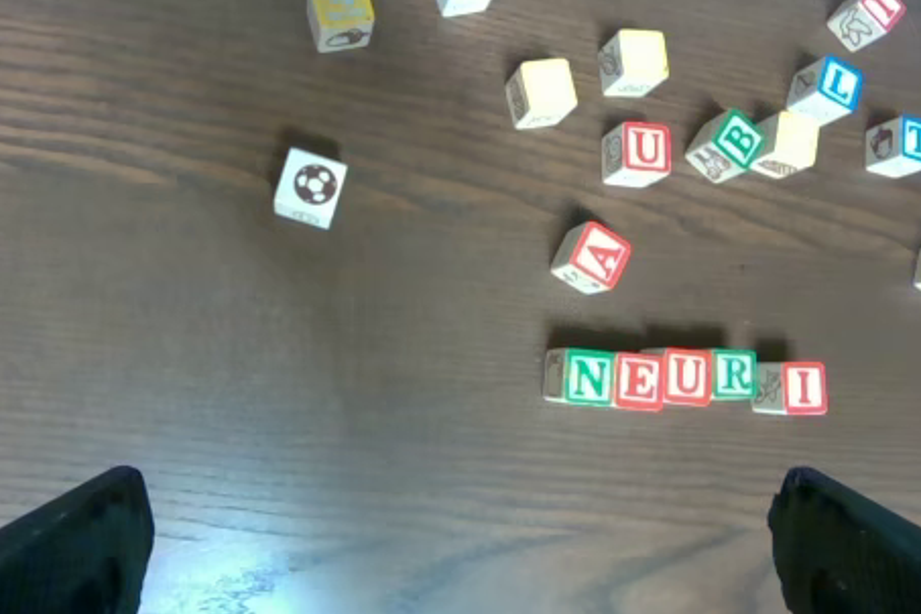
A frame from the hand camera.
[request] Which side, right or left, should the arm veer to avoid clipping the patterned cube near (901,139)?
[reply] left
[request] In a mirror-image copy of this photo, is the yellow-faced cube near (340,9) to the left or right of the patterned cube near (901,139)?
[reply] right
[request] In a mirrored copy of this image, which would be further right, the yellow-faced cube near (340,9) or the red-faced cube near (639,141)?
[reply] the yellow-faced cube
[request] Swinging the camera right or left: which one points it more away from the red-faced cube near (639,141)?
[reply] left
